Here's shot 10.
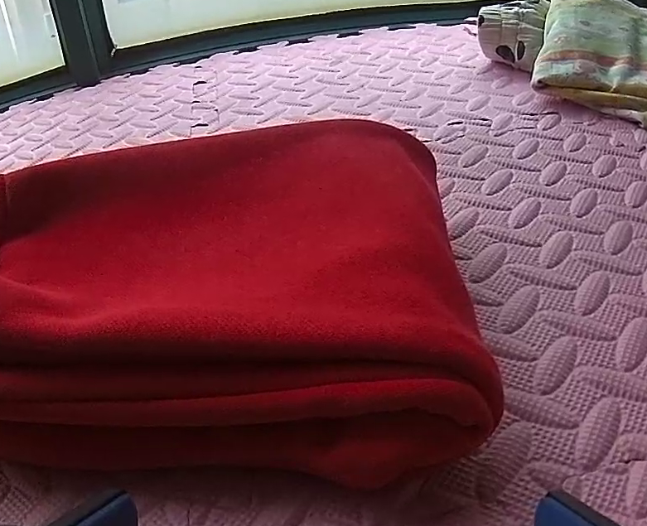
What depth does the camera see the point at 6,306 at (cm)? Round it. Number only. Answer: 20
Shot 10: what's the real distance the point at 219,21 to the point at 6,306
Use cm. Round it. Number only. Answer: 56
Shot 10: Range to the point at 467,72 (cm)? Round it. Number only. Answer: 51
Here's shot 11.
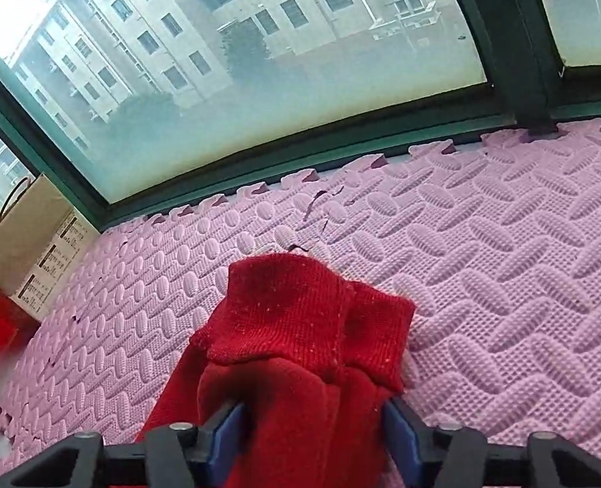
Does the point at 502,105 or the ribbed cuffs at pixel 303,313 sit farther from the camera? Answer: point at 502,105
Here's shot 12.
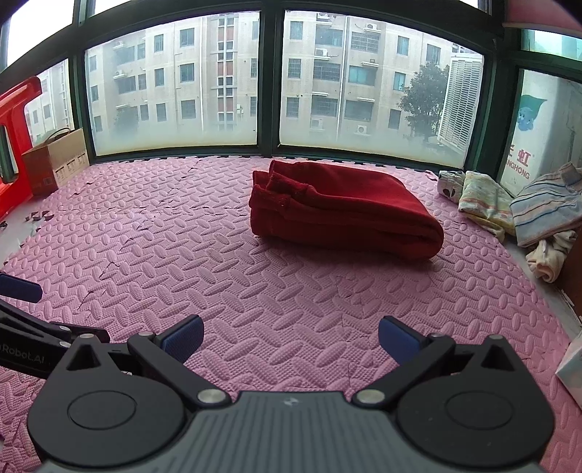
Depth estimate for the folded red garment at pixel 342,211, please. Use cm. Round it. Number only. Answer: 30
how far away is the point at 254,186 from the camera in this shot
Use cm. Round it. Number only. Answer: 31
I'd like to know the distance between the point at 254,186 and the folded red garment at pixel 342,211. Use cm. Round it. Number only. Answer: 11
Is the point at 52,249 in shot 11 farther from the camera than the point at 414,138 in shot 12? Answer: no
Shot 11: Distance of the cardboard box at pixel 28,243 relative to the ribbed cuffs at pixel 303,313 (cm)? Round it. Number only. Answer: 52
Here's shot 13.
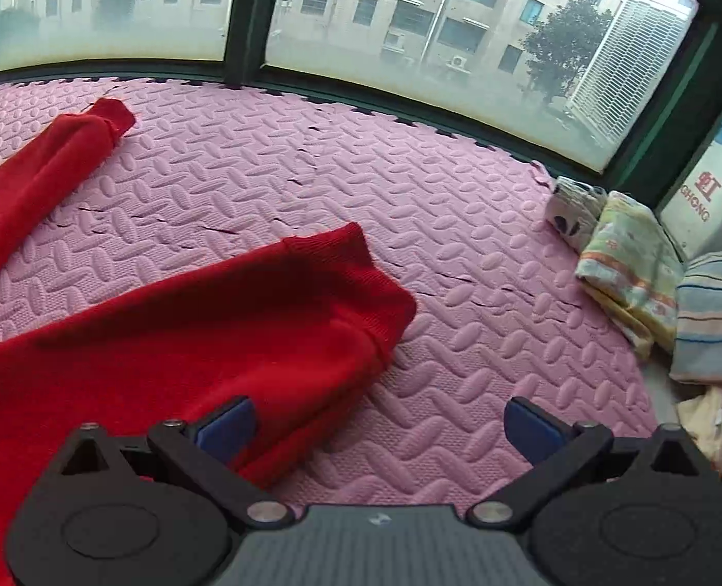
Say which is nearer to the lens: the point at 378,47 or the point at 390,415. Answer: point at 390,415
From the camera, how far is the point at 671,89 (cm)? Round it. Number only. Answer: 37
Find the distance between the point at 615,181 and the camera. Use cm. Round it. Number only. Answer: 51
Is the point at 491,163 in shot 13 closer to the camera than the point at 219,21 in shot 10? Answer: yes
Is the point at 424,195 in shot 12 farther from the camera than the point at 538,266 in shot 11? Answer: yes
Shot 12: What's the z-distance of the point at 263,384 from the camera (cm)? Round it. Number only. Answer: 19
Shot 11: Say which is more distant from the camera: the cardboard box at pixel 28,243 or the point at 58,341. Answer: cardboard box at pixel 28,243
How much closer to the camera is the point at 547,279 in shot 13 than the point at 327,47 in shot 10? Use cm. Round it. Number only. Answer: 29
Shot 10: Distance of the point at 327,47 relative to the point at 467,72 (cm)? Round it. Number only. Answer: 16
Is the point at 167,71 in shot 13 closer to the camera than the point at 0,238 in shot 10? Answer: no
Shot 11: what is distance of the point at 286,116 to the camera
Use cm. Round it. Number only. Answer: 40
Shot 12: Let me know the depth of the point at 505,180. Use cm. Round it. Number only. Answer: 62
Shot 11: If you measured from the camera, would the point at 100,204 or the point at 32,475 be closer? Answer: point at 32,475
